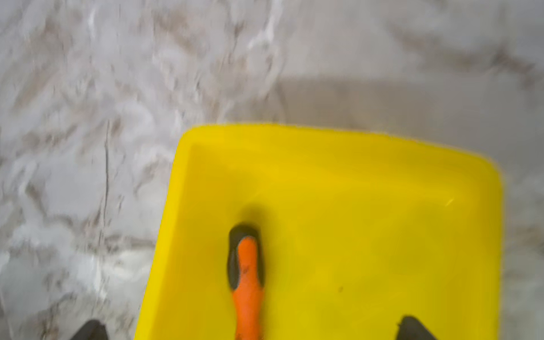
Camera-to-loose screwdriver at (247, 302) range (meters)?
It's about 0.260 m away.
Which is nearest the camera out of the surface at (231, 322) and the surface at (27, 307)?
Looks like the surface at (231, 322).
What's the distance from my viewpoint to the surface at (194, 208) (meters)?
Close to 0.251 m.
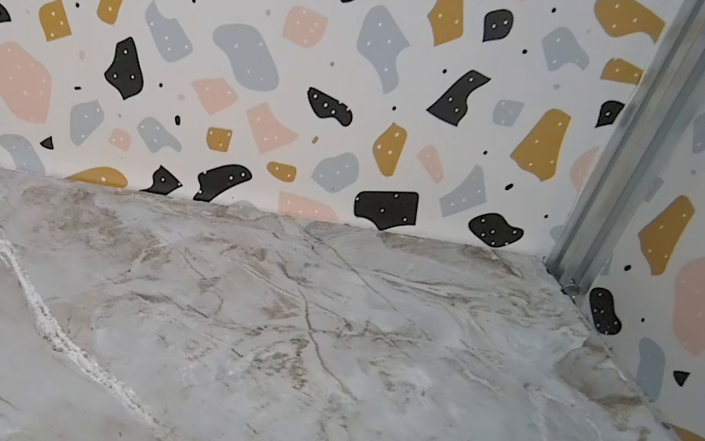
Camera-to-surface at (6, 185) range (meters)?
It's about 0.391 m away.
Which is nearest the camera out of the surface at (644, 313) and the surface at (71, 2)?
Looks like the surface at (71, 2).
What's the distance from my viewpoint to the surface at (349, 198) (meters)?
Close to 0.520 m.
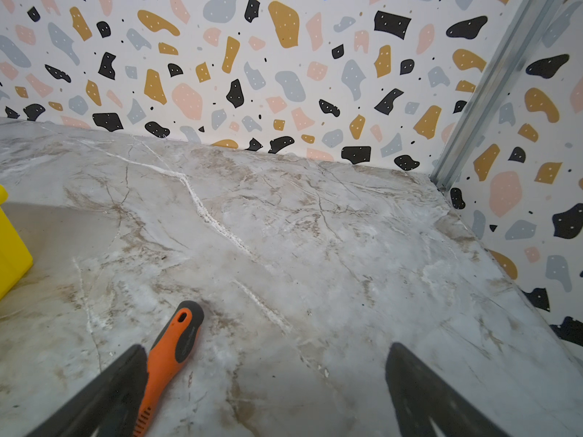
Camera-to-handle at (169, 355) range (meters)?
It's about 0.155 m away.
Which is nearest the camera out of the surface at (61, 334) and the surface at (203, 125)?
Looks like the surface at (61, 334).
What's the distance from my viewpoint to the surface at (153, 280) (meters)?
Close to 0.217 m.
